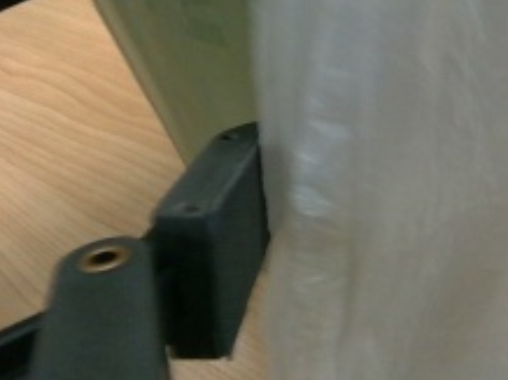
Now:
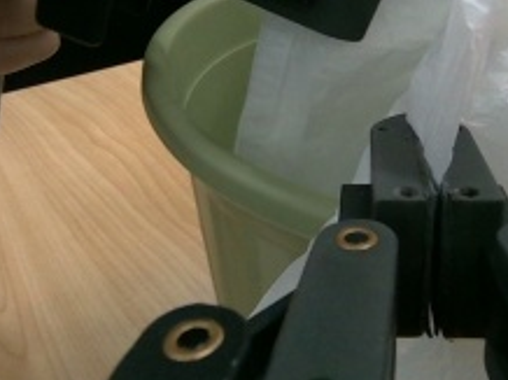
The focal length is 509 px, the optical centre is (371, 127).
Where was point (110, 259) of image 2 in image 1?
[56, 170]
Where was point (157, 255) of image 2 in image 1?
[109, 153]
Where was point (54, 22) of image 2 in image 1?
moved
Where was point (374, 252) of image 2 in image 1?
on the gripper
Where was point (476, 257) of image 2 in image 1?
on the gripper
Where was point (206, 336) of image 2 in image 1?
on the gripper
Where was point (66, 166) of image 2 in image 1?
out of view
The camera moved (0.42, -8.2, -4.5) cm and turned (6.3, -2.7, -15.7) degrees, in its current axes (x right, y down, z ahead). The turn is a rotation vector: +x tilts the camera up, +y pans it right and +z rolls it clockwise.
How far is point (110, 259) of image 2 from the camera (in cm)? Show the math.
Match in image 1: (56, 170)
Lens distortion: small
Corrected for the turn = (56, 170) rotated by (-6.3, 2.7, 15.7) degrees = (79, 142)
Shift in y = 142 - 259 = -117 px
Pixels from centre = 142 - 127 = 15 px
Depth = (focal length * move down - pixels from centre * move ahead) / shift = (509 * (-8.2) - 15 * (-4.5)) / (-117) = (-4173.8 - (-67.5)) / (-117) = -4106.3 / (-117) = 35.1 cm
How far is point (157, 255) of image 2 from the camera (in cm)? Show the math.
Match in image 1: (109, 153)
Lens distortion: small
Corrected for the turn = (109, 153) rotated by (-6.3, 2.7, 15.7) degrees = (133, 140)
Shift in y = 140 - 255 = -115 px
Pixels from centre = 140 - 127 = 13 px
Depth = (focal length * move down - pixels from centre * move ahead) / shift = (509 * (-8.2) - 13 * (-4.5)) / (-115) = (-4173.8 - (-58.5)) / (-115) = -4115.3 / (-115) = 35.8 cm
